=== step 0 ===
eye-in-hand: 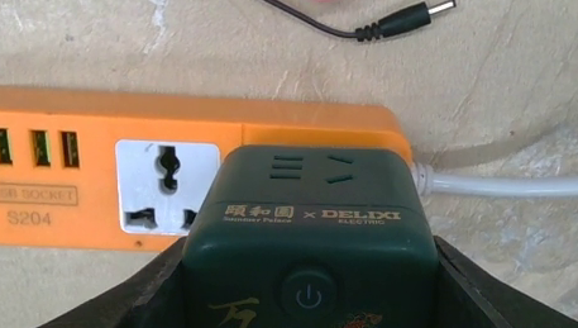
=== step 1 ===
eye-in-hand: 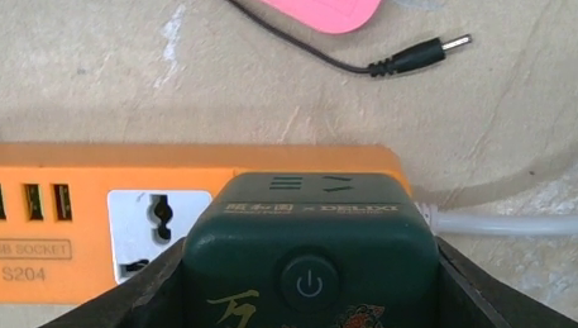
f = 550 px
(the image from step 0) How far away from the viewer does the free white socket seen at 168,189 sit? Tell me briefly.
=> Looks like 18.6 centimetres.
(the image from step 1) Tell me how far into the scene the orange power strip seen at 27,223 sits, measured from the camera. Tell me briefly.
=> About 18.2 centimetres.
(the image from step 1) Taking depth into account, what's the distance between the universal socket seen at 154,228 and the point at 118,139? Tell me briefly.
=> About 4.4 centimetres, straight-line.
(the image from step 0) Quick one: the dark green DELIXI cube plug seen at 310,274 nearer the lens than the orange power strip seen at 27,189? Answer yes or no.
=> yes
